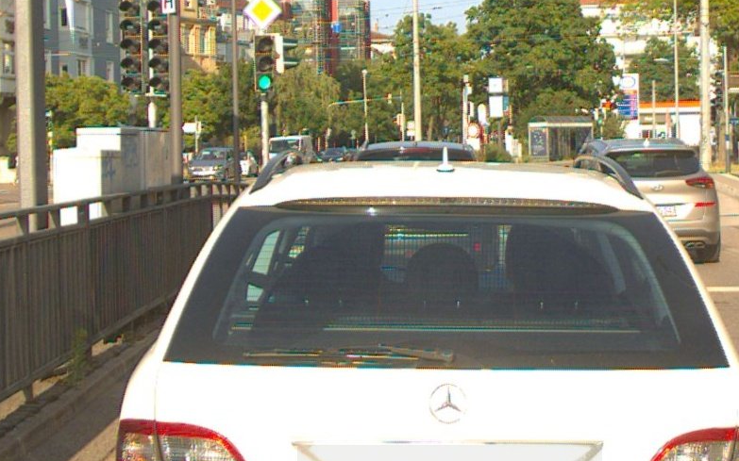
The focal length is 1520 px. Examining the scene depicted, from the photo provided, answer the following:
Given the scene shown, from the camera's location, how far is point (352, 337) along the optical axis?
358cm

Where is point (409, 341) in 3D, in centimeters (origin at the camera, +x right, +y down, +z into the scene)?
(9, 24, 349)

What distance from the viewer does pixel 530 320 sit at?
3616 mm

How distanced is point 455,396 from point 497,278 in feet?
1.36

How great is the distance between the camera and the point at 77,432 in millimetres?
7889

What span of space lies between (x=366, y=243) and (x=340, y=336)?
26 centimetres

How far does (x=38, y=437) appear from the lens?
7282 millimetres

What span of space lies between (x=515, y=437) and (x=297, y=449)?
1.62ft

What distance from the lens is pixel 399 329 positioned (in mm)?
3496

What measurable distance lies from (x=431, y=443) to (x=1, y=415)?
15.2 feet

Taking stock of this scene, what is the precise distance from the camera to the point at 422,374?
11.5 feet

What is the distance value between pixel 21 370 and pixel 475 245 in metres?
4.55

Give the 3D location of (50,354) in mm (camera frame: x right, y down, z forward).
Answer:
(-1699, 630, 8292)

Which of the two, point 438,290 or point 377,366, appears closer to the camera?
point 377,366

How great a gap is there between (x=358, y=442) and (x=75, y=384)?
214 inches

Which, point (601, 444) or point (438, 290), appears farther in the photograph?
point (438, 290)

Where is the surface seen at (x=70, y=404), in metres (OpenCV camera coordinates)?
(-1.54, 0.85, 8.02)

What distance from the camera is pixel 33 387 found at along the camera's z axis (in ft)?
25.9

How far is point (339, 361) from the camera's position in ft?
11.6

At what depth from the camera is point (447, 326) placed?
11.8ft
